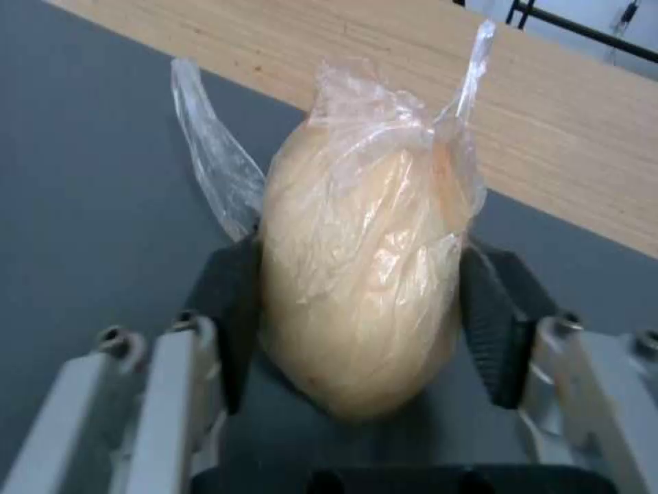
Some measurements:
Q1. At what distance from the camera does the worktop at [480, 116] appear? Round it.
A1. 0.23m

Q2. how about the grey mat at [81, 171], is it farther than 0.2m from the camera
Reply YES or NO.
A2. NO

Q3. Is the surface at [370, 371] less than 0.041m away from where the picture was taken? Reply YES or NO.
A3. NO

